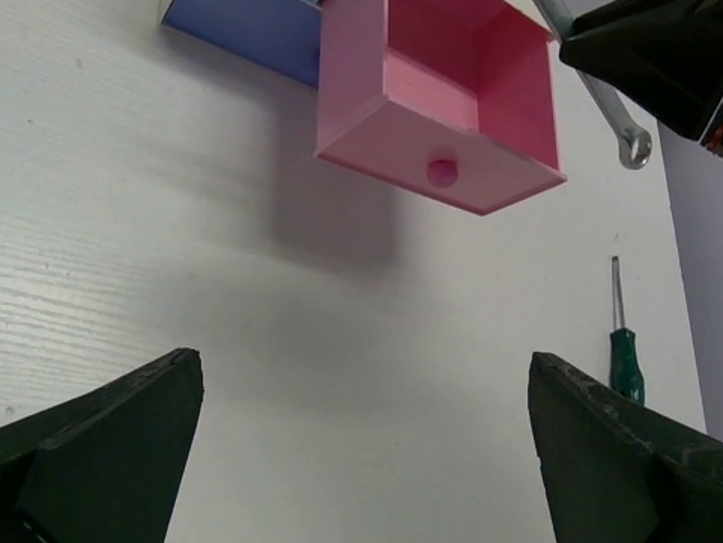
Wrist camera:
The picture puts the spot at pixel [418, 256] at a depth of 50.3 centimetres.
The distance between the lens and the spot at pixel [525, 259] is 59.3 centimetres.
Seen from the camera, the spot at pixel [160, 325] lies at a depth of 35.6 centimetres.
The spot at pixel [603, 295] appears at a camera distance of 66.5 centimetres.
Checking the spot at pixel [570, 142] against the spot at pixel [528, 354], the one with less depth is the spot at pixel [528, 354].
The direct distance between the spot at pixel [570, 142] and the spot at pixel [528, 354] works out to 30.0 centimetres.
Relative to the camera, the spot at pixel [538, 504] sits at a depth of 50.8 centimetres.
